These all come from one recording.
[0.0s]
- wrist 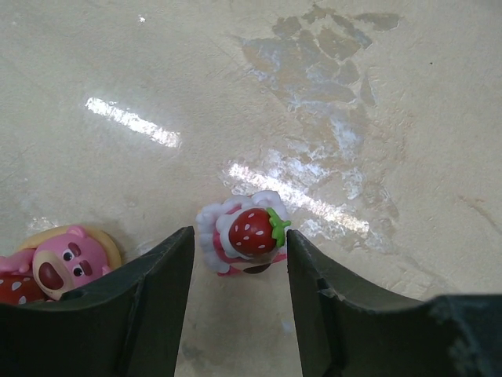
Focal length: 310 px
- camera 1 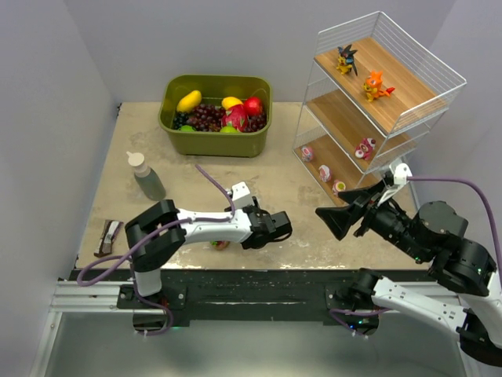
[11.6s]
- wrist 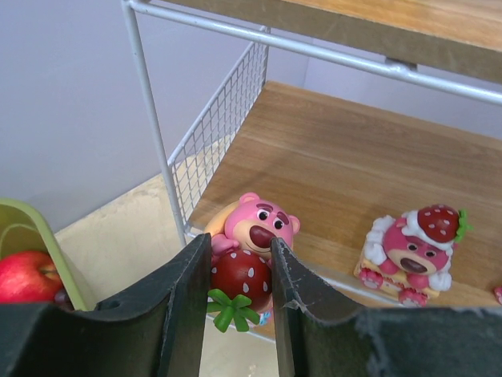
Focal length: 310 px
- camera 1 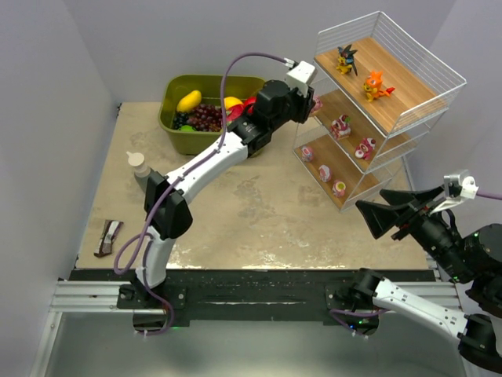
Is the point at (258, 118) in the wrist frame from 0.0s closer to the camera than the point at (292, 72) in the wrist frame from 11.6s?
Yep.
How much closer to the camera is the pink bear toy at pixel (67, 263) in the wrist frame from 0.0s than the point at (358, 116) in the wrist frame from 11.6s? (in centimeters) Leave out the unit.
15.9
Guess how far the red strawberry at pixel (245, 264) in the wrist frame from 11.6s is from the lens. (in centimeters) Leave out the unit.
13.5
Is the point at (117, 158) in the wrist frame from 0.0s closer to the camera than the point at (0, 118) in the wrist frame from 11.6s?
Yep.
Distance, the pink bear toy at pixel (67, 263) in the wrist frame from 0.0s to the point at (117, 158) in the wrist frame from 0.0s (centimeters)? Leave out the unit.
6.9
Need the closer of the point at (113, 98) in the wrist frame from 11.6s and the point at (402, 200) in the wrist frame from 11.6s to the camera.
point at (402, 200) in the wrist frame from 11.6s
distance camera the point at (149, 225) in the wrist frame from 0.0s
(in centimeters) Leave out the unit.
18.8
